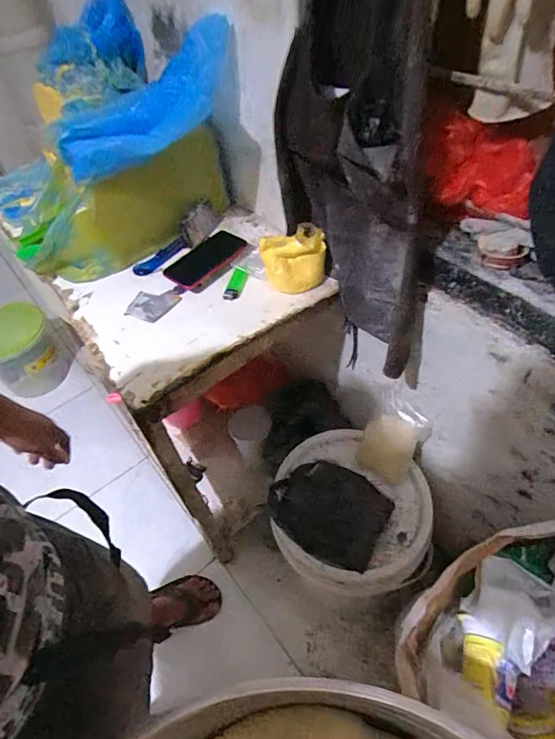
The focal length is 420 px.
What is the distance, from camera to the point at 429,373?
0.711 metres

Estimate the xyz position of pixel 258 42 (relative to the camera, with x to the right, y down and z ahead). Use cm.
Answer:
(-2.6, -46.2, 59.8)

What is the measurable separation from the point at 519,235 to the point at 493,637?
1.552 ft

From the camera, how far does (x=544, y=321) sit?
1.686ft

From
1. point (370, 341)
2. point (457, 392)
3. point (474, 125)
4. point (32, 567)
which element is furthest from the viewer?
point (370, 341)

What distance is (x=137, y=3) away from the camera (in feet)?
2.548

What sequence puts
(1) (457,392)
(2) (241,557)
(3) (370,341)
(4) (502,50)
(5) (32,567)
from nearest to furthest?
1. (5) (32,567)
2. (4) (502,50)
3. (1) (457,392)
4. (3) (370,341)
5. (2) (241,557)

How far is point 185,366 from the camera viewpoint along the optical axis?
62.2 centimetres

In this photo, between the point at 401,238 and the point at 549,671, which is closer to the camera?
the point at 549,671

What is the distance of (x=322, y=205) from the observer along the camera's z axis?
0.660 m

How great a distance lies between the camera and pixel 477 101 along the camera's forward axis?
50.8 cm

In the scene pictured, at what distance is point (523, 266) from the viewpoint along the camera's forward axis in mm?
556

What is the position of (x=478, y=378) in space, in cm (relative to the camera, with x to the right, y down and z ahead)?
(29.6, 1.3, 62.7)

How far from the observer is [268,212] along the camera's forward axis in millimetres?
853

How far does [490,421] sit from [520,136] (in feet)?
1.281

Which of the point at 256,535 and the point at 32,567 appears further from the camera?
the point at 256,535

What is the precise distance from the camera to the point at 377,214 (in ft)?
1.920

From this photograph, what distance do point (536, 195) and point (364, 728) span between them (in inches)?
25.39

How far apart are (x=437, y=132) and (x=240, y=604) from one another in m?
1.091

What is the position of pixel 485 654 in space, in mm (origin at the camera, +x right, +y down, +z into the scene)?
(213, 293, 436)

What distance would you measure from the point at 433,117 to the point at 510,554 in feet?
1.844

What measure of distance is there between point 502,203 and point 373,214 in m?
0.163

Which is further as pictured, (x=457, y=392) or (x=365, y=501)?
(x=365, y=501)
